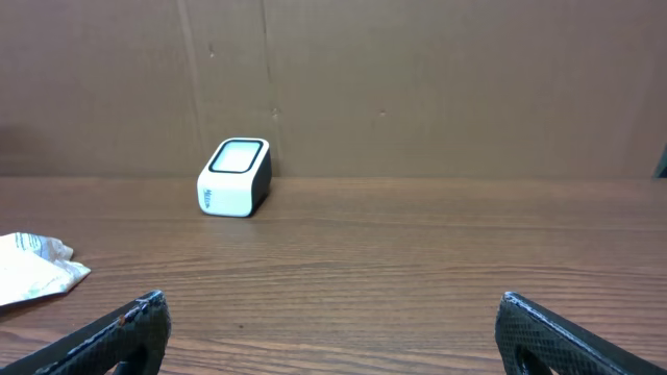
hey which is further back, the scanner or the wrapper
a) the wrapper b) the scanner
b
